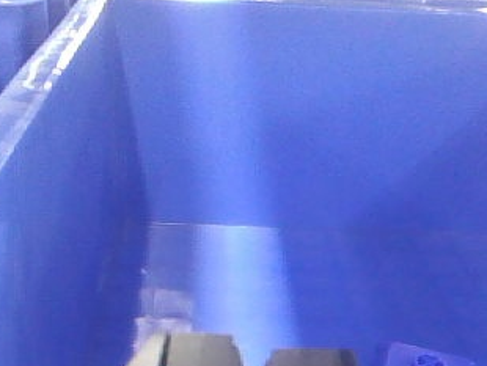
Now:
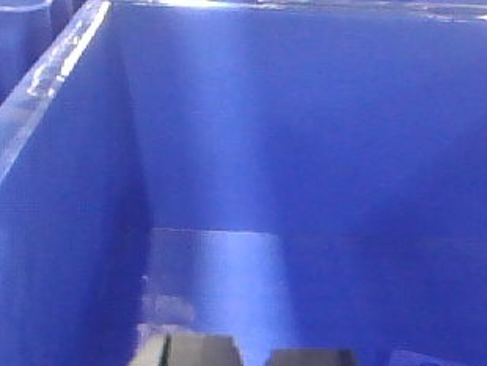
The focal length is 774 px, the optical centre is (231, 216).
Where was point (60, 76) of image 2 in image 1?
[57, 69]
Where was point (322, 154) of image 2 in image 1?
[321, 148]
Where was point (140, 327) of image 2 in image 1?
[138, 321]
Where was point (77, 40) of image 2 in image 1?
[74, 33]
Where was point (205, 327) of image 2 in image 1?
[204, 322]
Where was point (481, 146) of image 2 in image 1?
[480, 140]
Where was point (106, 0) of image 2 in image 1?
out of view
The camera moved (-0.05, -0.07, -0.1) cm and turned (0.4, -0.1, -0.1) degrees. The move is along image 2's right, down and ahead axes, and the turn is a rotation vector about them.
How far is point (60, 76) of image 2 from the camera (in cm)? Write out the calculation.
In image 1: (57, 69)
Lens distortion: small
With the camera's turn undone = (57, 69) rotated by (-0.4, 0.1, 0.1) degrees = (59, 74)
Parallax in y = 74 - 76 = -2 px, too small to triangulate
Depth by eye ≈ 35.3 cm
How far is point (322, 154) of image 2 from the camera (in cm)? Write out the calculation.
In image 1: (321, 148)
Lens distortion: small
With the camera's turn undone = (321, 148) rotated by (-0.4, 0.1, 0.1) degrees = (322, 154)
Parallax in x = 322 - 322 = 0 px, too small to triangulate
Depth by eye ≈ 55.2 cm
